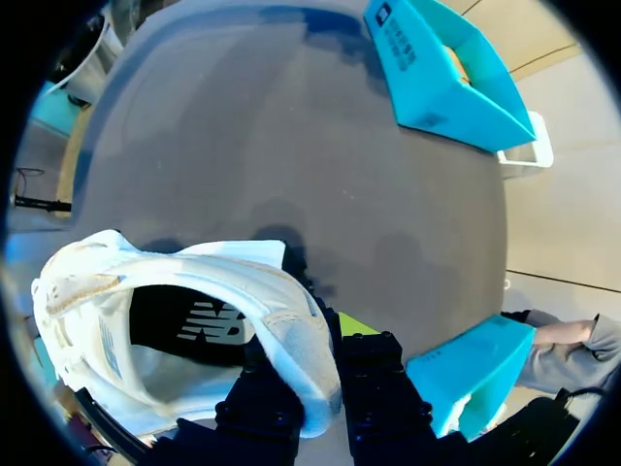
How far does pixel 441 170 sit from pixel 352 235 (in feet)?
0.662

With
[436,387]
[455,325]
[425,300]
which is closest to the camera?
[436,387]

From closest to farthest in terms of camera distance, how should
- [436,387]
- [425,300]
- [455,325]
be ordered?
[436,387] < [425,300] < [455,325]

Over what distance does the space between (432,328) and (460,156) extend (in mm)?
331

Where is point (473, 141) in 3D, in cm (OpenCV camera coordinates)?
(29.7, -19.5, 29.3)

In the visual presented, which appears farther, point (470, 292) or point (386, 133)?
point (470, 292)

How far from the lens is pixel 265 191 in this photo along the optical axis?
24.2 cm

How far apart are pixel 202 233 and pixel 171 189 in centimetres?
7.9

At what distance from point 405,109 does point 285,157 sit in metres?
0.196

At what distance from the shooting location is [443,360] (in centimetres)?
27.3

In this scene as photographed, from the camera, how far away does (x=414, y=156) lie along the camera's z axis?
0.285 metres

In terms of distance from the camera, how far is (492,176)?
1.109ft

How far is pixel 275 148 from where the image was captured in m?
0.241

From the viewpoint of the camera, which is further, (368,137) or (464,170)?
(464,170)

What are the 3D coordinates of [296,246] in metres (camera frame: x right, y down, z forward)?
(-0.035, 0.009, 0.253)

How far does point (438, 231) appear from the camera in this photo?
0.300 meters

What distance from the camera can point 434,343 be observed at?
0.316m

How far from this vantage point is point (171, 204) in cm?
21.4

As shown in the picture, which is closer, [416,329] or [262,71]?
[262,71]

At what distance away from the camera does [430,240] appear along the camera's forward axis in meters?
0.297

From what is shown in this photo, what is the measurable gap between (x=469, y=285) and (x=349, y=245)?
0.278 meters

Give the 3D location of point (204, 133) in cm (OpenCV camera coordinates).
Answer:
(-16.5, -14.5, 21.8)

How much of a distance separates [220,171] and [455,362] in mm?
475
